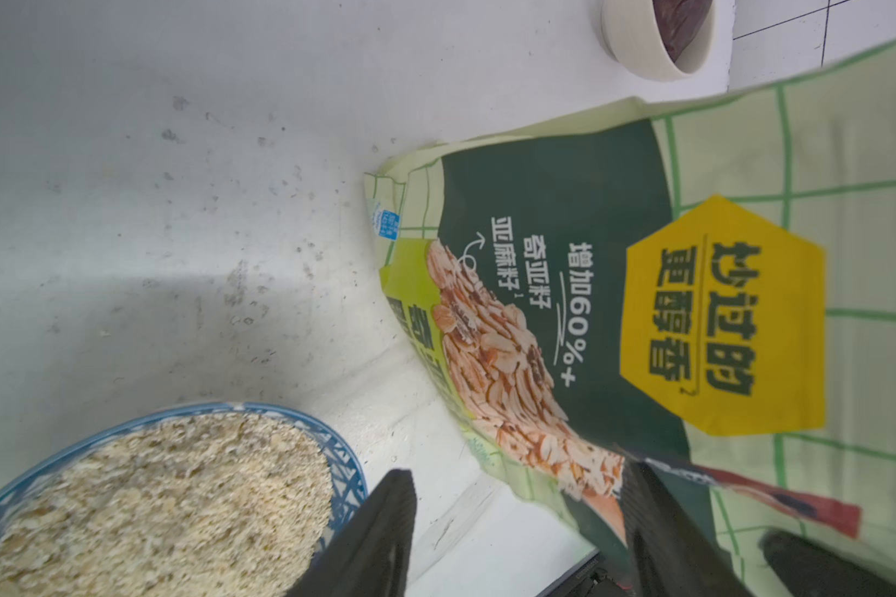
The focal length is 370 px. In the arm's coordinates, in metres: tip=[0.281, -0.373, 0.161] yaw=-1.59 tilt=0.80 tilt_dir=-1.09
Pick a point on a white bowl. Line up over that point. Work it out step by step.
White bowl: at (629, 21)
Where the gripper would land: (330, 349)
Error right in the picture: about 0.204 m
Error up in the picture: about 0.202 m
Picture right, in the arm's axes = (cos(yaw), sin(yaw)) = (cos(-1.59), sin(-1.59)) = (-0.019, -1.000)
Picture up, in the arm's axes = (-sin(yaw), cos(yaw)) = (1.000, -0.019)
Move = error right * picture right + error up * picture up = 0.204 * (-0.019, -1.000) + 0.202 * (1.000, -0.019) = (0.198, -0.208) m
New position = tip + move = (0.281, -0.373) + (0.198, -0.208) = (0.479, -0.581) m
Length of the move = sqrt(0.198^2 + (-0.208)^2) = 0.287 m
Lined up before the move (within 0.02 m)? 0.287 >= 0.02, so no
